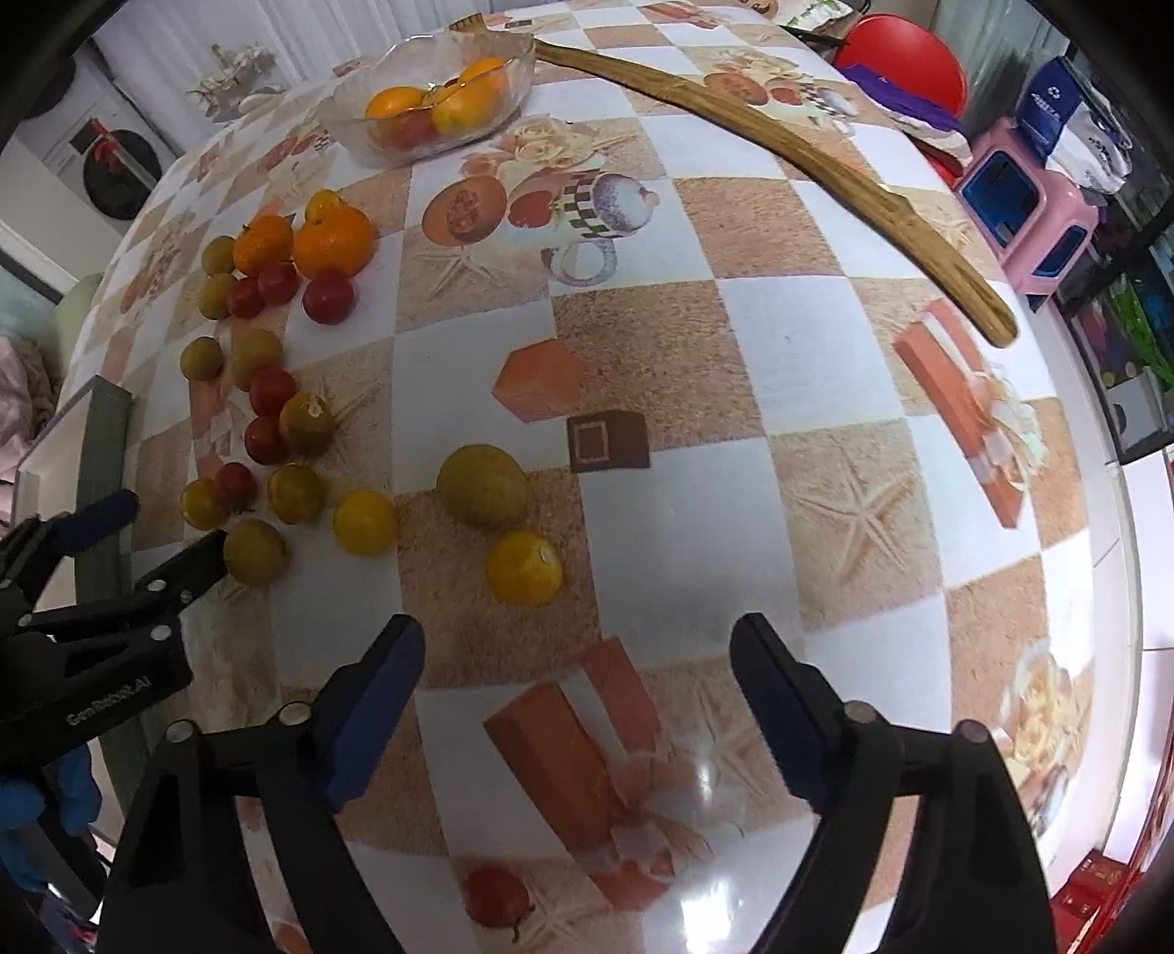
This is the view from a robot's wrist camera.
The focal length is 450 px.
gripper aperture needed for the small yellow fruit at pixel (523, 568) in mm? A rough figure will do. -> 22 millimetres
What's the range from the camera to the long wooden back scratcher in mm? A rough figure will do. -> 142 millimetres
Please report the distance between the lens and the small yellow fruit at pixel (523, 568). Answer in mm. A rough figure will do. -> 124 millimetres
